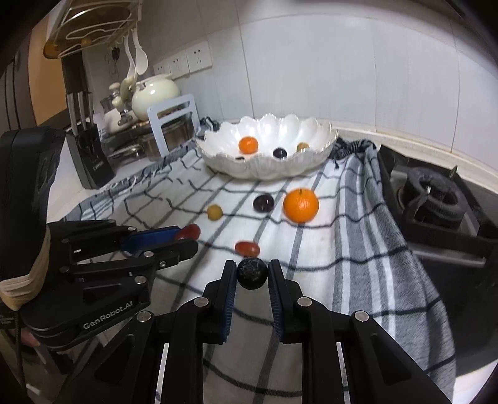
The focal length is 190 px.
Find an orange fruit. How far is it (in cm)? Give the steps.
Location: (301, 205)
Endpoints: (283, 205), (318, 205)
Span in the image = 318 - 283 = 35 px
True span ≈ 4.5 cm
Depth = focal length · true span / span in the image = 190 · 4.5 / 35 = 24.4 cm
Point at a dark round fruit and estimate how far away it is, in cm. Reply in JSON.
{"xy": [251, 269], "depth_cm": 11.7}
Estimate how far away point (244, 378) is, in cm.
11.1
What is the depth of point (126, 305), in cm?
7.3
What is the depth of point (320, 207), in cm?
25.9
